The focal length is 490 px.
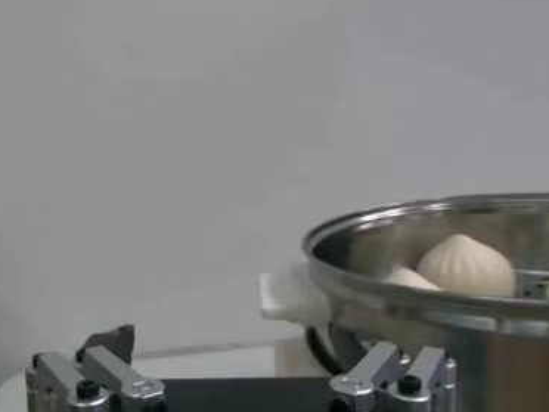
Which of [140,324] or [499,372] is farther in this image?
[140,324]

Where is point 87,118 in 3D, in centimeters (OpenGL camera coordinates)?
(-25.1, 11.7, -62.6)

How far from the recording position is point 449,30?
66.8cm

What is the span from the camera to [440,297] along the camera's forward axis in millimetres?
246

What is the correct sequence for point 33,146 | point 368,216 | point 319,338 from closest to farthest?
point 319,338, point 368,216, point 33,146

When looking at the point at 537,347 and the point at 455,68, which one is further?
the point at 455,68

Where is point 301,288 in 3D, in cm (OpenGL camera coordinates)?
(1.8, -5.6, -33.5)

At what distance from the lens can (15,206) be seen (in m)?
0.630

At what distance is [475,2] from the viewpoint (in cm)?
66.7

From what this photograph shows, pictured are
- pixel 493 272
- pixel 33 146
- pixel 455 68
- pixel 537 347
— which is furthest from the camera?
pixel 455 68

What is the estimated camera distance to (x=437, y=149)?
692mm

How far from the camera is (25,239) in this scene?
0.639 meters

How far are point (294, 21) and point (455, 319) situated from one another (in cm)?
49.8

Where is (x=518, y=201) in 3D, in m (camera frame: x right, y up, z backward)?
(0.221, 0.003, -0.477)

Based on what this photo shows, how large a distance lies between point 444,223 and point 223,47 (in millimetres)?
353

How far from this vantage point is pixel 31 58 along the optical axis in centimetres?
60.5

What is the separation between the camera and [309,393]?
0.168 m

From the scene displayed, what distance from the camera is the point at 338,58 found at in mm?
656

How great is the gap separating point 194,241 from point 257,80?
23.4cm

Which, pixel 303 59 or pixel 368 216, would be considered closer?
pixel 368 216

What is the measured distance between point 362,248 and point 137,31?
0.404 metres

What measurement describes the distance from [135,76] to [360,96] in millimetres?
300

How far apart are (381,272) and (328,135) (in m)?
0.259
